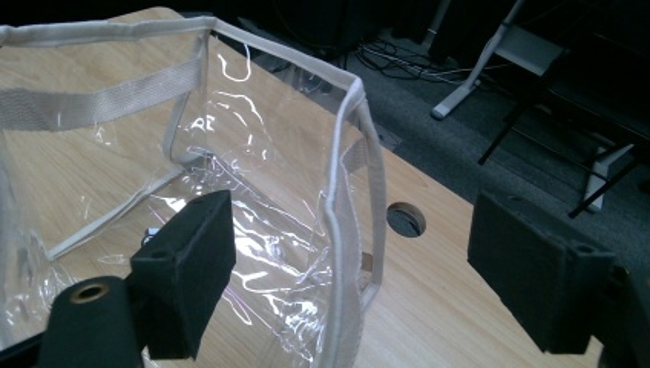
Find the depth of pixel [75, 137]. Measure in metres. 0.369
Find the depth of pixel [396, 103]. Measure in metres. 1.689
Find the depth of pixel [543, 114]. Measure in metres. 1.914
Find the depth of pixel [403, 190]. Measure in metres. 0.417
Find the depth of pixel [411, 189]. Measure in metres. 0.422
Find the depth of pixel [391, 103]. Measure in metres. 1.681
